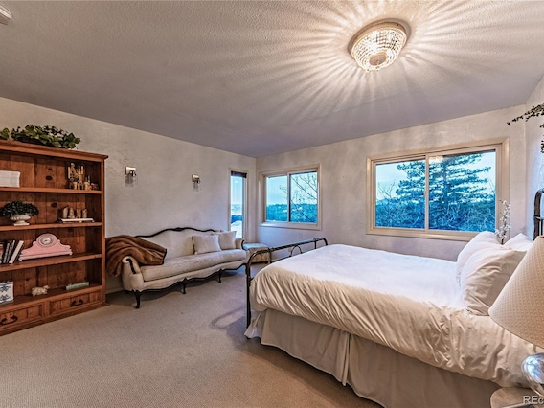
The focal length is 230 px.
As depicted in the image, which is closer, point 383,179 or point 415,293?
point 415,293

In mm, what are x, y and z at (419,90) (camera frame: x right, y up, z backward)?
(1544, 1182, -2339)

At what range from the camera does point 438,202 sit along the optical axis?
11.0ft

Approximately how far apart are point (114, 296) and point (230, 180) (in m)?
2.94

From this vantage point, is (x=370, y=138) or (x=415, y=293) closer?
(x=415, y=293)

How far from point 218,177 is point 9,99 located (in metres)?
3.01

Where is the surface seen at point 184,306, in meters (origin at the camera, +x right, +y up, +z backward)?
(-1.14, -1.35, -3.05)

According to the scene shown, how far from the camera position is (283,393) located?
5.38ft

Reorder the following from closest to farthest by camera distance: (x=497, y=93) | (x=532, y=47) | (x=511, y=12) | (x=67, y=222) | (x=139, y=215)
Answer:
(x=511, y=12) → (x=532, y=47) → (x=497, y=93) → (x=67, y=222) → (x=139, y=215)

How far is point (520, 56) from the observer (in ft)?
5.85

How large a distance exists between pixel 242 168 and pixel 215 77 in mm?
3308

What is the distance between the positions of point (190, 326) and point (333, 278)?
5.73 ft

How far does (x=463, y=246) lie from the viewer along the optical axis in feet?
9.97

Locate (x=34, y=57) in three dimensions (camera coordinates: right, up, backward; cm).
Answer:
(-197, 121, -196)

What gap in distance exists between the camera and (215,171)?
16.1ft

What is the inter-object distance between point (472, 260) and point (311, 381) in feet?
4.89

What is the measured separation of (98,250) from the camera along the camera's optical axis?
3.19 m

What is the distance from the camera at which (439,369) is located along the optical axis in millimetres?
1377

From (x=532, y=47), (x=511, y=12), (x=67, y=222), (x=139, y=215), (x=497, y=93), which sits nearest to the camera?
(x=511, y=12)

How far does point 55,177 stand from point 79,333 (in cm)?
197

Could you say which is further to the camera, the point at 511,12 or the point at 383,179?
the point at 383,179

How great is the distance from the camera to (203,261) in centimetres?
367

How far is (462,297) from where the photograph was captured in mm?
1452
